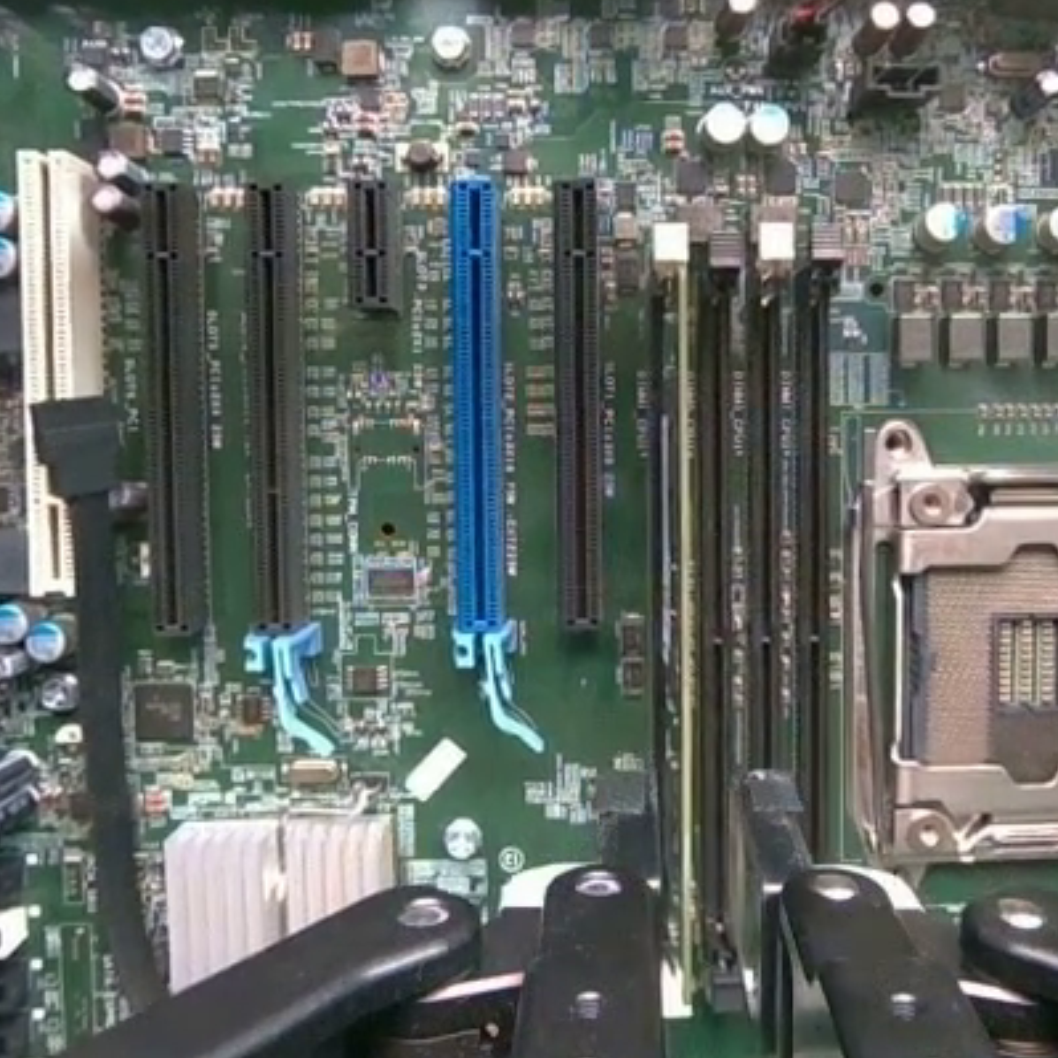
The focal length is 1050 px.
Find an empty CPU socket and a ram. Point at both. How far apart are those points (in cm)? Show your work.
Empty CPU socket: at (1024, 664), depth ~ 22.3 cm
Ram: at (688, 611), depth ~ 21.6 cm
Offset in the image plane ~ 7.4 cm
Depth offset = 22.3 - 21.6 = 0.7 cm
Straight-line distance = sqrt(offset in the image plane**2 + depth offset**2) = sqrt(7.4**2 + 0.7**2) = 7.4 cm
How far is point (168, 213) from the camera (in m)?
0.205
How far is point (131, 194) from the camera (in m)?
0.208
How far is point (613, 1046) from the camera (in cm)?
7.7
